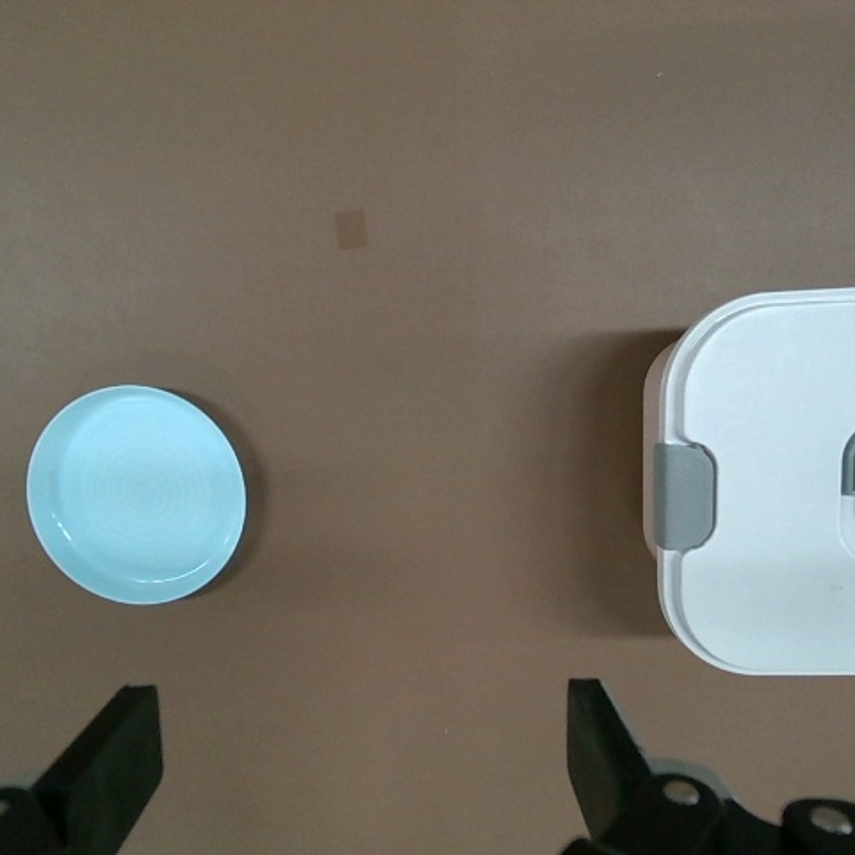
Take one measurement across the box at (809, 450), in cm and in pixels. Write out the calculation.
Real span ≈ 23.2 cm
Edges: (809, 291), (809, 674)
Span in the image = 674 − 291 = 383 px
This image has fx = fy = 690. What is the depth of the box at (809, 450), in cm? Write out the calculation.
Depth = focal length × real span ÷ span in the image = 690 × 23.2 ÷ 383 = 41.8 cm
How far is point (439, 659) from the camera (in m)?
0.593
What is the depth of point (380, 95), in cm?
53.5
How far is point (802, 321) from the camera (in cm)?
39.4
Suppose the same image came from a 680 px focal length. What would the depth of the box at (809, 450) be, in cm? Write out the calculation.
Depth = focal length × real span ÷ span in the image = 680 × 23.2 ÷ 383 = 41.2 cm
